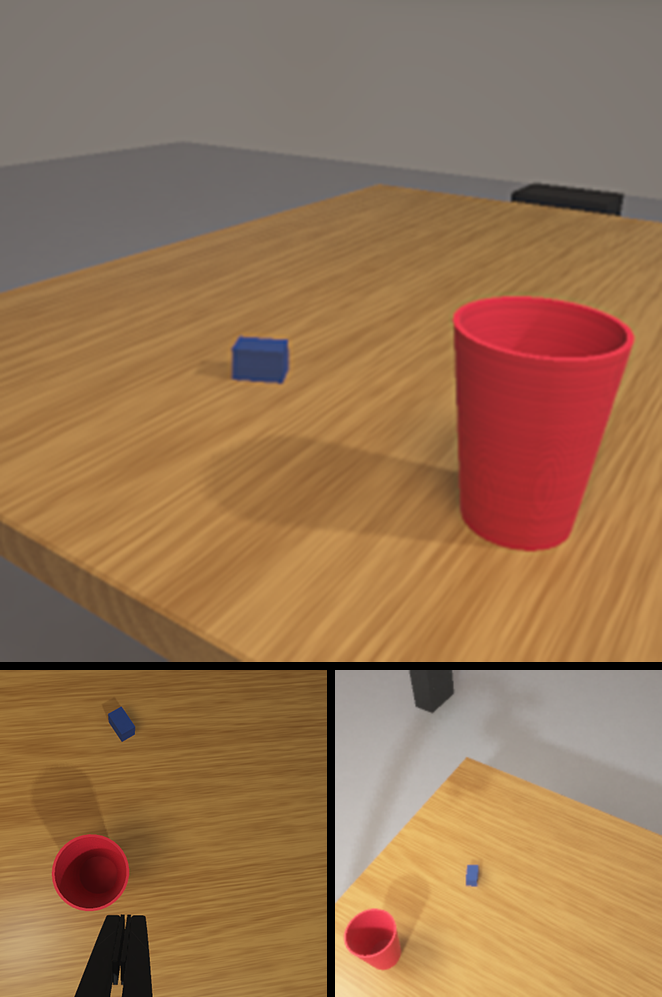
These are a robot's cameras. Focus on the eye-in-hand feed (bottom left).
Prompt: Of the surface at column 83, row 902 and the surface at column 110, row 862, which has the smaller depth? Tell me briefly.
Response: The nearer one is the surface at column 83, row 902.

Prompt: Work out how far the cup at column 90, row 872 is from the camera's viewpoint. [inches] Tell me briefly.
Response: Its depth is about 18.1 inches.

Prompt: Please tell me the depth of the surface at column 11, row 726 as seen from the camera. [inches] Tell me briefly.
Response: 19.0 inches from the camera.

